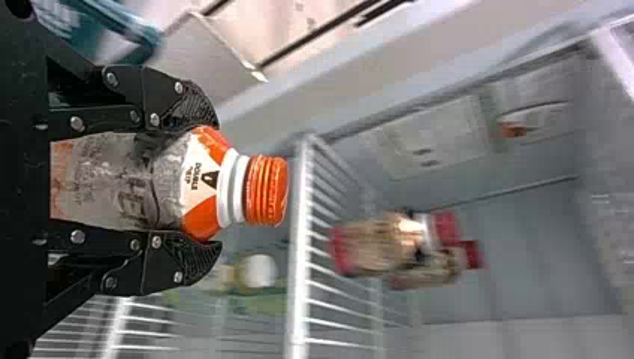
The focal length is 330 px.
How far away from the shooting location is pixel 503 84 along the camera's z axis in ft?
1.095

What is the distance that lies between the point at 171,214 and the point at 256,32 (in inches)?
55.15

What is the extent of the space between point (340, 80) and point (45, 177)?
28.2cm

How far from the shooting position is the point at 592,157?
0.383 meters

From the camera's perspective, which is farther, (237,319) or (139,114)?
(237,319)

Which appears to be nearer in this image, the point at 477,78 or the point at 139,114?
the point at 139,114

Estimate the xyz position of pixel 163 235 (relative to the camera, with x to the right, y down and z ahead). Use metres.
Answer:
(-0.065, 0.024, 0.133)

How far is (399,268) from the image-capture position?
1.061ft

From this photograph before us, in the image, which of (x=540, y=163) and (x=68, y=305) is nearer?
(x=68, y=305)

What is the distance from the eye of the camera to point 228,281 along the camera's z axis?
413 millimetres

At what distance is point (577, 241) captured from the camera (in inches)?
18.65

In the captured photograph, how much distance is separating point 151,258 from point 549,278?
54.4 centimetres

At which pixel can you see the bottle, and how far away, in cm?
(168, 180), 14.7 cm

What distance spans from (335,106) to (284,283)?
294 millimetres

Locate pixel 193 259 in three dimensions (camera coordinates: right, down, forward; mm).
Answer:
(-60, 38, 152)

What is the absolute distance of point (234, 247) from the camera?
2.161 ft

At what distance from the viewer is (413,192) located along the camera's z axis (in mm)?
549

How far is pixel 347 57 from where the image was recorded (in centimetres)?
31.4
